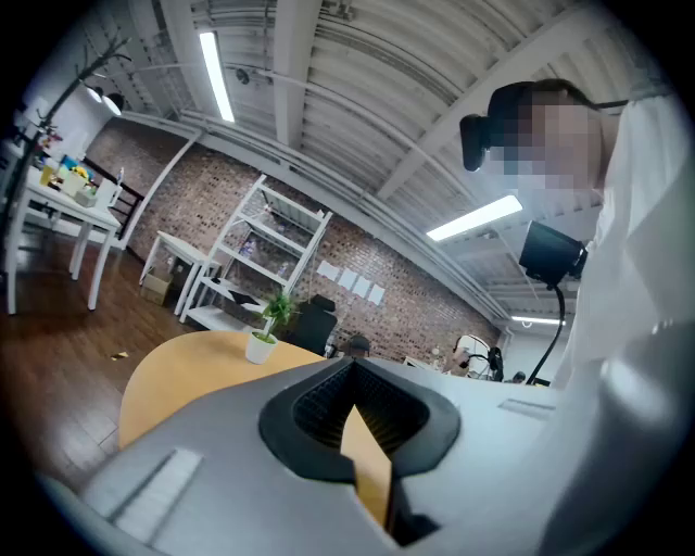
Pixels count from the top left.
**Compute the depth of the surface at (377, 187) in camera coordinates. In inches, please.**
98.1 in.

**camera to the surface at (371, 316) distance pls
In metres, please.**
2.666 m.

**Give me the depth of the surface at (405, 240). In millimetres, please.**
2665 mm.

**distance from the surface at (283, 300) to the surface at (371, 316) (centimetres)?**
225.9 cm.

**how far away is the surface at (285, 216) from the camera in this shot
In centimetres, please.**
234.2 cm.

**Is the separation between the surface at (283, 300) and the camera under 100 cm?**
Yes.

